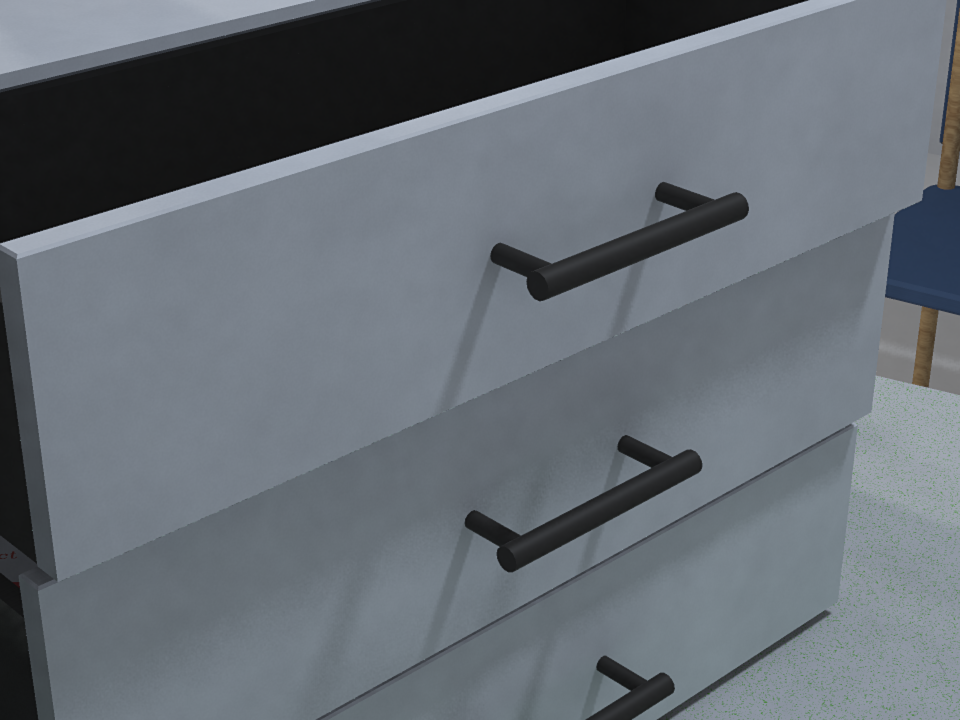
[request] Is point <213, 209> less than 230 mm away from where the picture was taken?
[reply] Nope.
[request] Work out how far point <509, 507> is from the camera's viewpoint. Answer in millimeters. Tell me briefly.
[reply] Depth: 713 mm.
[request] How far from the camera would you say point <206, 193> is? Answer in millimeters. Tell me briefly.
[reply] The depth is 539 mm.
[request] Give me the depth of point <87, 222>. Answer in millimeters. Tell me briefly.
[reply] I'd estimate 518 mm.
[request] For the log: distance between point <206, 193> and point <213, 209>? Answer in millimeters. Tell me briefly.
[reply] Looks like 5 mm.
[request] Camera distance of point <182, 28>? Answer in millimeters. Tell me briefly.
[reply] Close to 670 mm.
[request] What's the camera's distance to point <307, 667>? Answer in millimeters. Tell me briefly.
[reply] Approximately 661 mm.
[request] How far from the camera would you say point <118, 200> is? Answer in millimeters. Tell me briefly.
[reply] Maybe 736 mm.
